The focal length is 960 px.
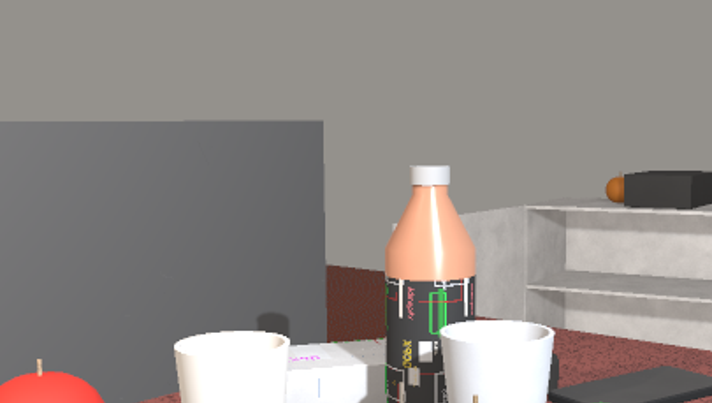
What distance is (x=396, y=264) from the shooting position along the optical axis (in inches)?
27.41

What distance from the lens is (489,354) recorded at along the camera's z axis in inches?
22.32

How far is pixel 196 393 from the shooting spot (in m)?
0.527

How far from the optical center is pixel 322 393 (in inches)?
29.65

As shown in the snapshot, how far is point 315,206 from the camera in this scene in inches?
51.98

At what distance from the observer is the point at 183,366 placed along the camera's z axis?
0.531m

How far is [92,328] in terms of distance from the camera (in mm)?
1073

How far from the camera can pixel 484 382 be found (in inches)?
22.49

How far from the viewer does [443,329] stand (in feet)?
1.992
